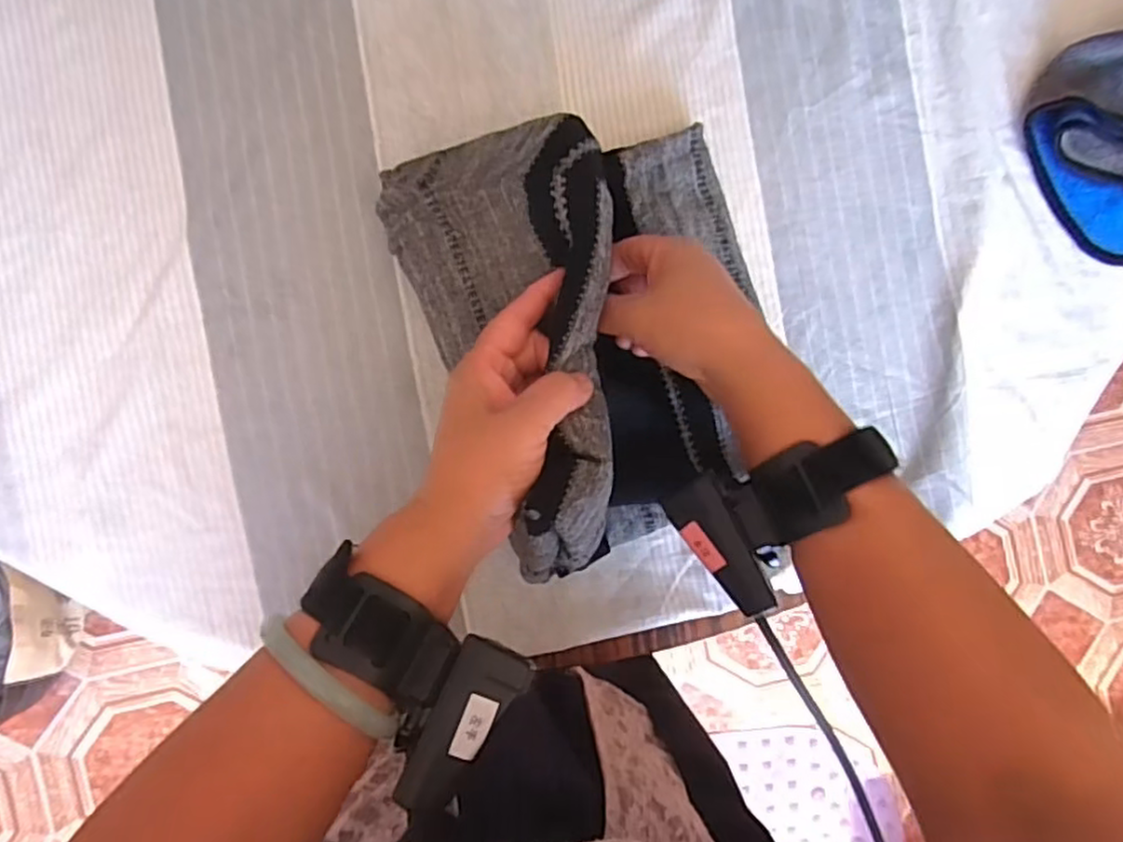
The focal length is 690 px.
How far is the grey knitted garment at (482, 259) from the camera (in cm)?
35.5
